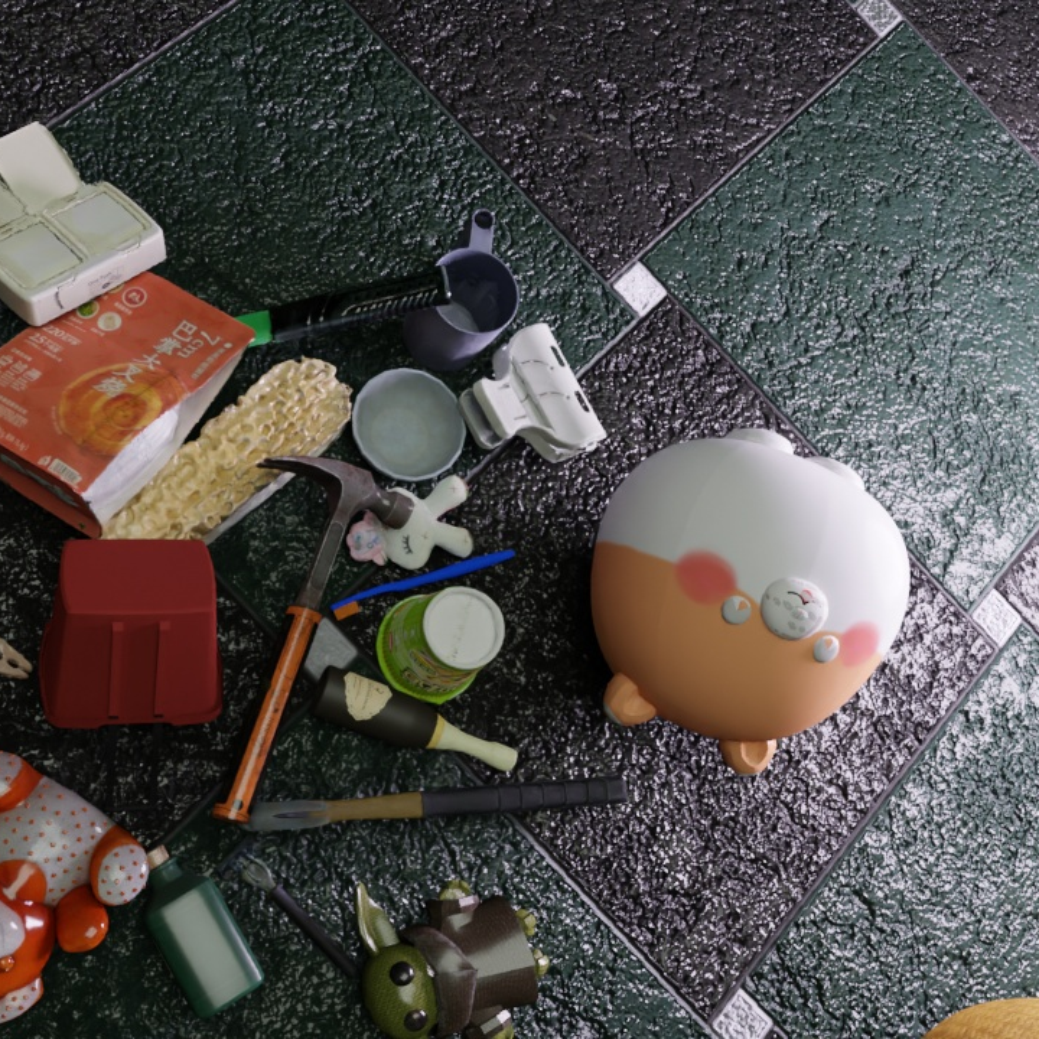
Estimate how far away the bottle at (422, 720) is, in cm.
114.2
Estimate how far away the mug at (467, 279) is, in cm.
122.4
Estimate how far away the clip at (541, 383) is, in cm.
122.1
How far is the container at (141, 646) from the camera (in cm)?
106.6
